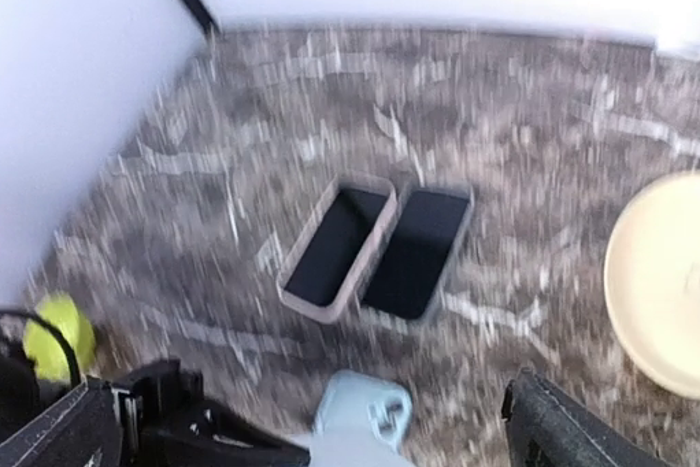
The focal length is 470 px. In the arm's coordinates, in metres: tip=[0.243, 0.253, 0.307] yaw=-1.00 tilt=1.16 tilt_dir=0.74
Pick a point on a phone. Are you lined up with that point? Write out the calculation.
Phone: at (436, 218)
Spot straight below the gripper: (460, 461)
Gap right in the picture ≈ 0.008 m, after correcting for the viewing angle (in raw pixels, the point is left of the landing spot)
Gap up in the picture ≈ 0.229 m
Picture right, in the arm's axes = (cos(yaw), sin(yaw)) = (cos(-1.00), sin(-1.00)) = (0.540, -0.841)
Picture up, in the arm's axes = (-sin(yaw), cos(yaw)) = (0.841, 0.540)
Move = gap right * picture right + gap up * picture up = 0.008 * (0.540, -0.841) + 0.229 * (0.841, 0.540) = (0.197, 0.117) m
Target = tip + move = (0.243, 0.253) + (0.197, 0.117) = (0.440, 0.370) m
Length of the move = sqrt(0.197^2 + 0.117^2) = 0.229 m
Lined up (within 0.02 m)? 0.229 >= 0.02, so no
